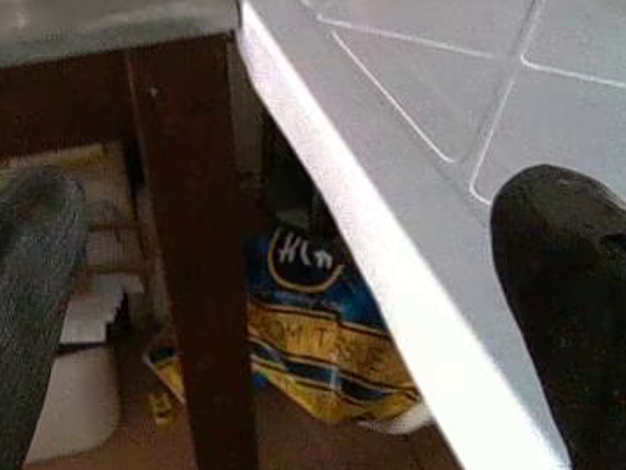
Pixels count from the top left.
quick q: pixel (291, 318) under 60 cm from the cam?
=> no
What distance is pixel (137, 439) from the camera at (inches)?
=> 37.1
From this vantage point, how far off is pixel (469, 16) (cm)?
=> 35.2
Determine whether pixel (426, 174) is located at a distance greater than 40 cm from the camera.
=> no
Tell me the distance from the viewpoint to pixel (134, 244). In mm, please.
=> 862
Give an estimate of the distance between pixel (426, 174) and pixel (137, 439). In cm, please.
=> 79.8
